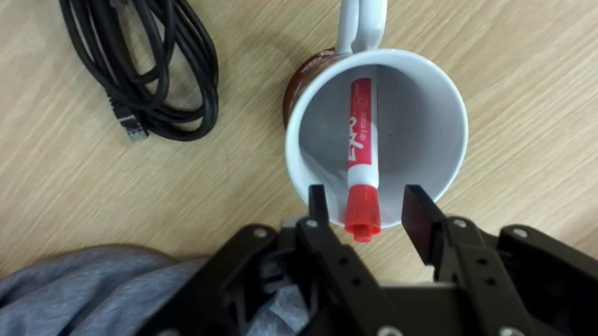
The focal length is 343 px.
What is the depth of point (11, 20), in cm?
21.3
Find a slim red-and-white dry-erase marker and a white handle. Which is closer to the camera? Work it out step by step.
Slim red-and-white dry-erase marker: at (362, 136), depth ≈ 18.2 cm
White handle: at (369, 28), depth ≈ 15.5 cm
Comparison: 15.5 < 18.2
Closer to the camera: white handle
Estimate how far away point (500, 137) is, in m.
0.270
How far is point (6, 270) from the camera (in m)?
0.275
